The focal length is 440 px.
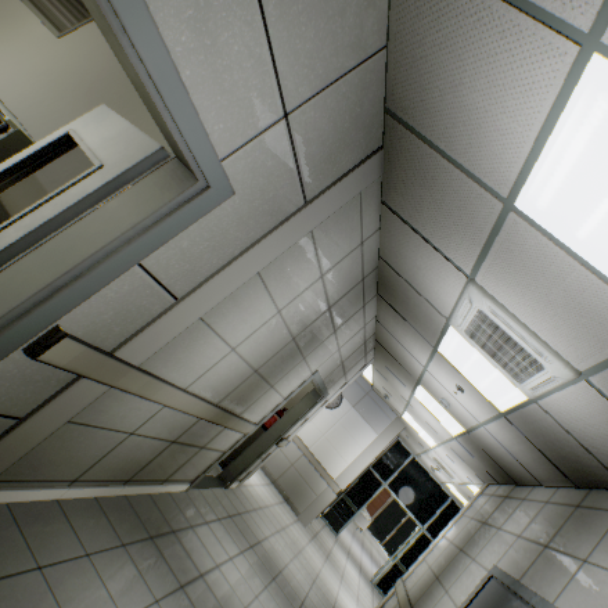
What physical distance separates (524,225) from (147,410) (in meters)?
2.97

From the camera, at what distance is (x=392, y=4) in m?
2.01

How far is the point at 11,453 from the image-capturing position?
2766 mm

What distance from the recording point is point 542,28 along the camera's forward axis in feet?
4.85

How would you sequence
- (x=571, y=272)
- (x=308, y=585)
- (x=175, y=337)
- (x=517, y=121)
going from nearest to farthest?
1. (x=517, y=121)
2. (x=571, y=272)
3. (x=175, y=337)
4. (x=308, y=585)

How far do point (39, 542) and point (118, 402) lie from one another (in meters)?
0.94

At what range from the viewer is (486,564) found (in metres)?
4.97

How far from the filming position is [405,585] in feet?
24.1

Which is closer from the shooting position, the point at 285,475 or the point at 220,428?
the point at 220,428

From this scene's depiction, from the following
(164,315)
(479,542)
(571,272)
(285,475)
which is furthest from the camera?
(285,475)

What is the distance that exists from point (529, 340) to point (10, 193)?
420 cm

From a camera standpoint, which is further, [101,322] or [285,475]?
[285,475]

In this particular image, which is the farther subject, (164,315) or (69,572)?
(69,572)

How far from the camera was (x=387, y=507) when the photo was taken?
83.6 feet

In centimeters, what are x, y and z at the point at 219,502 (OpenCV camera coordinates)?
(-115, 279, 673)

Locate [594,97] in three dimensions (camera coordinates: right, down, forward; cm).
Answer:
(109, -77, 149)

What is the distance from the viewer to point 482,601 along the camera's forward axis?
4.26 meters

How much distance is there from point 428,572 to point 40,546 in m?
5.62

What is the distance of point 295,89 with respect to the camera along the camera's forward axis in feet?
6.86

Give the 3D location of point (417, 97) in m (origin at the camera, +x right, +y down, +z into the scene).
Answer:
(0.63, -1.14, 2.32)

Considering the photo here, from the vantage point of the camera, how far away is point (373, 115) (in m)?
2.66

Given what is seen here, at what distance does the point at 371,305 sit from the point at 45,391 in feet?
12.8

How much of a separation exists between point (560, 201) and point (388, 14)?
1262 mm
